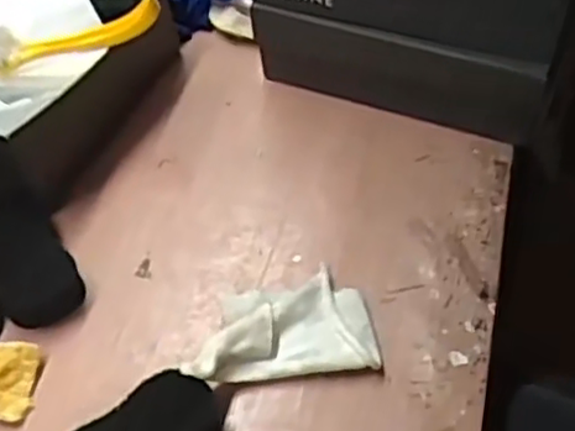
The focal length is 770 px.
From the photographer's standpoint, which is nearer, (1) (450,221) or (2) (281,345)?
(2) (281,345)

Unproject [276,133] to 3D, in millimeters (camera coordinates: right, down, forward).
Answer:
(-10, -80, 767)

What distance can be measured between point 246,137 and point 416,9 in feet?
0.666

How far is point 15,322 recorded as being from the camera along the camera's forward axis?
646 mm

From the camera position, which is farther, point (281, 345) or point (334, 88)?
point (334, 88)

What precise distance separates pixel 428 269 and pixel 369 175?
0.398 ft

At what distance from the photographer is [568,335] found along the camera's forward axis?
1139mm

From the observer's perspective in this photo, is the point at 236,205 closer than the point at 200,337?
No

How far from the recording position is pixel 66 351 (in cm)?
63.4

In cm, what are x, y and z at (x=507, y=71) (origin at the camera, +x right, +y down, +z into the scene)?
(19.6, -13.0, 67.2)

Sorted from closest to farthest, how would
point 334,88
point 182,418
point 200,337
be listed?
point 182,418
point 200,337
point 334,88

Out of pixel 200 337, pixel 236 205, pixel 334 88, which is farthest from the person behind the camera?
pixel 334 88

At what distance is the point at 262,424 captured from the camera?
57.4 centimetres

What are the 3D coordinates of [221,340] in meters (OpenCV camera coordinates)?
(-0.048, 0.093, 0.582)

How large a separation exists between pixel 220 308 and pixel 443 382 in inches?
7.47

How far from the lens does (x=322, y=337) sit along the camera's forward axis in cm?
60.3

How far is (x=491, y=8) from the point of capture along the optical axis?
0.720 metres

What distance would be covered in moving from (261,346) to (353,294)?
0.288 ft

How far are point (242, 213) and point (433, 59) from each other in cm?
22.0

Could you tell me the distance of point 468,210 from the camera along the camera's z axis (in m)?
0.684

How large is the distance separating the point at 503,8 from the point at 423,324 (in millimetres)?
324

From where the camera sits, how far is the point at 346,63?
2.451 ft

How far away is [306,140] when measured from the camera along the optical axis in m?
0.757
